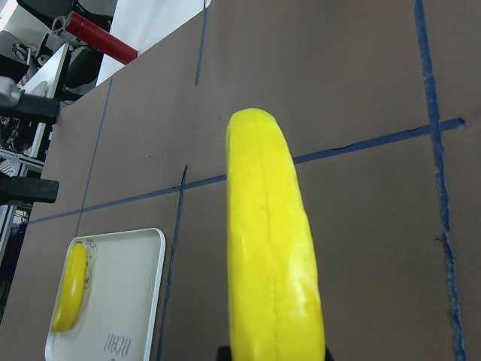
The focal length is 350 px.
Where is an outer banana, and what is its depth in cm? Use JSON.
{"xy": [274, 300], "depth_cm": 10.1}
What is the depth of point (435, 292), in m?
0.304
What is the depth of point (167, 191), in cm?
63.6
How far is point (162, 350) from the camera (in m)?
0.520
